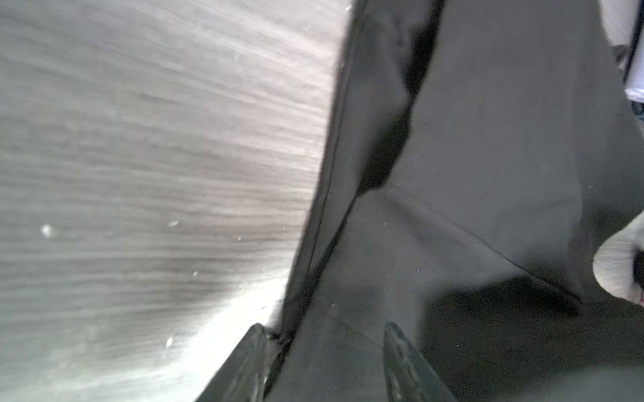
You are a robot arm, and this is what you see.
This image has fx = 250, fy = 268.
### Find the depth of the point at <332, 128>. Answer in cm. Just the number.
13.0

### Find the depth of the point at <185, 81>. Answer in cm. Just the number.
9.9

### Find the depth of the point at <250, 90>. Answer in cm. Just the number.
11.1

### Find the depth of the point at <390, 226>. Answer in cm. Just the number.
13.9

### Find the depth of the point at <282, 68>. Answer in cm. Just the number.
11.7

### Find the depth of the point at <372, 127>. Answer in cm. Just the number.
13.6

